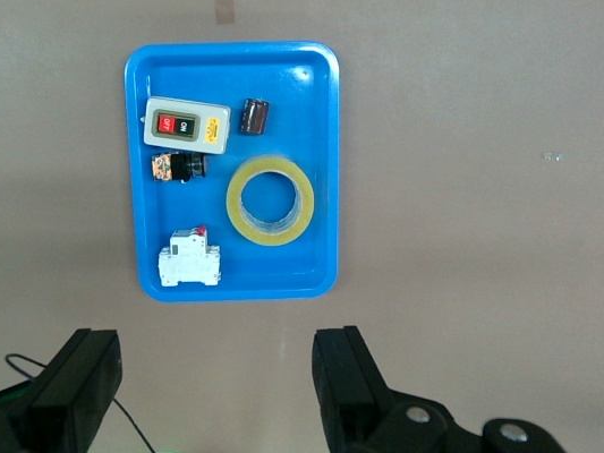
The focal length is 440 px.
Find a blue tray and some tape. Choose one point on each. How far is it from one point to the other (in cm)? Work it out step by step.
Blue tray: at (290, 74), depth ≈ 56.1 cm
Tape: at (278, 232), depth ≈ 55.5 cm
Difference across the image ≈ 20.3 cm
Depth difference = 56.1 - 55.5 = 0.6 cm
Total distance = sqrt(difference across the image^2 + depth difference^2) = sqrt(20.3^2 + 0.6^2) = 20.3 cm
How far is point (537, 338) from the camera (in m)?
0.638
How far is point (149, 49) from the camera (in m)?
0.532
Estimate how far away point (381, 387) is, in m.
0.116
